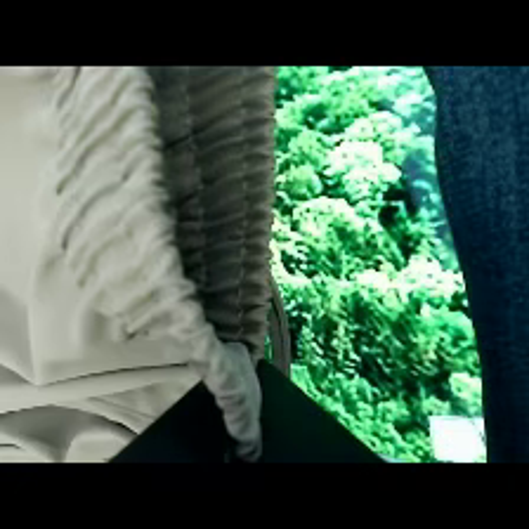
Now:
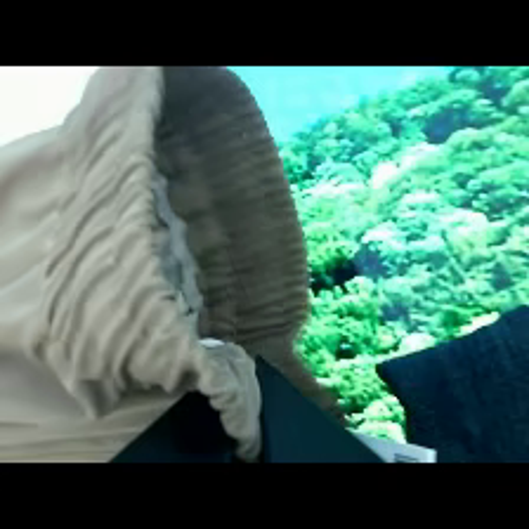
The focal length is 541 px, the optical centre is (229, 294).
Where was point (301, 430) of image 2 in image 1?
on the gripper
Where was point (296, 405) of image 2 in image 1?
on the gripper
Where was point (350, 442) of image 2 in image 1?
on the gripper
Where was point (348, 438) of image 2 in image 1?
on the gripper
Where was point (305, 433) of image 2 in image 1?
on the gripper
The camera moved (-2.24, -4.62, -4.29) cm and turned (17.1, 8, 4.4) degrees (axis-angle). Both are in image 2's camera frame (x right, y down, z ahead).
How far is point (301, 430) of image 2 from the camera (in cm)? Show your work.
In image 1: it moves with the camera, so can't triangulate
Depth ≈ 11.4 cm
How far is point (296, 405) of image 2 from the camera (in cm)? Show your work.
In image 1: it moves with the camera, so can't triangulate
Depth ≈ 12.8 cm
